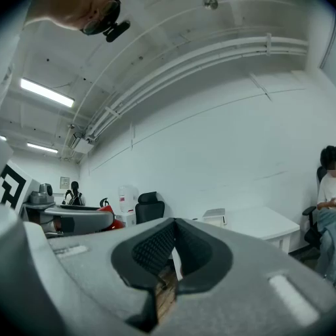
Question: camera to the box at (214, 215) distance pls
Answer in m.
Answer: About 0.73 m from the camera.

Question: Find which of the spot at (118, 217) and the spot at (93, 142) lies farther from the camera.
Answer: It's the spot at (93, 142).

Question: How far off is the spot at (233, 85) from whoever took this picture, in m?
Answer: Approximately 1.08 m.

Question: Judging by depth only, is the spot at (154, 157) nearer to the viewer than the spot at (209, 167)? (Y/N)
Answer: N

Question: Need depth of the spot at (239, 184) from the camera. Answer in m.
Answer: Depth: 0.93 m.

